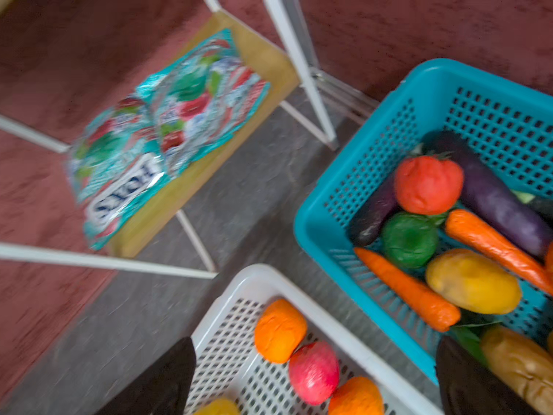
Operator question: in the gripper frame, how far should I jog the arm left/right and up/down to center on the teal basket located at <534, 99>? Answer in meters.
right: 0.219 meters / up: 0.072 meters
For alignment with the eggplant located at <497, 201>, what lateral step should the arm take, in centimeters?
right: 21.6 centimeters
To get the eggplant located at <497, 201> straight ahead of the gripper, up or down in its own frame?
down
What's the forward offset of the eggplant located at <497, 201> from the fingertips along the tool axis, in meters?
0.194 meters
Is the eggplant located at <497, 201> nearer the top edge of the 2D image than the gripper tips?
yes
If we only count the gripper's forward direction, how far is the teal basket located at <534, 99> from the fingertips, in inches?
7.7 inches
